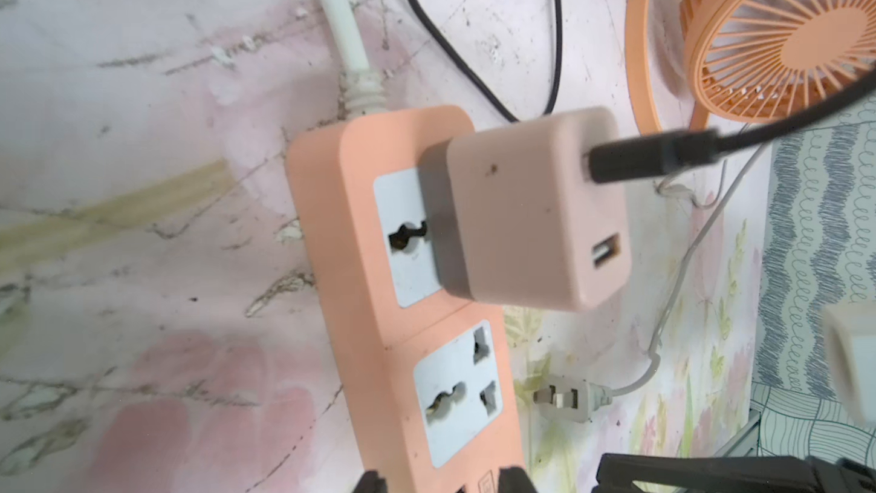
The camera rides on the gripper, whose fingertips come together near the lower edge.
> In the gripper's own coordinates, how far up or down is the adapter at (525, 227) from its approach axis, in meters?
0.055 meters up.
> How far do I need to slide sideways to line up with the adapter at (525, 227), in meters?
0.018 meters to the right.
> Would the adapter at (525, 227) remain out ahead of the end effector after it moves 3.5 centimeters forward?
No.
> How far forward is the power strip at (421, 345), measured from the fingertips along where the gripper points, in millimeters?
Around 31 millimeters.
